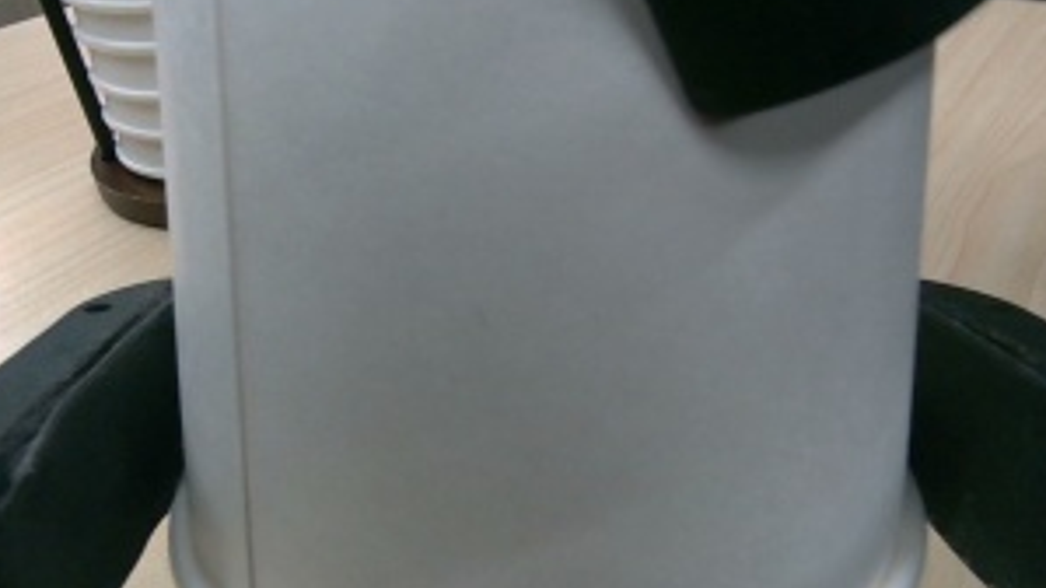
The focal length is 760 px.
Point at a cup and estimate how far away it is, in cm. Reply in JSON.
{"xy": [516, 267], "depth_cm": 5.5}
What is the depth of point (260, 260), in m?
0.060
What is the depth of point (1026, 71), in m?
0.325
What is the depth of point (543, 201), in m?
0.054
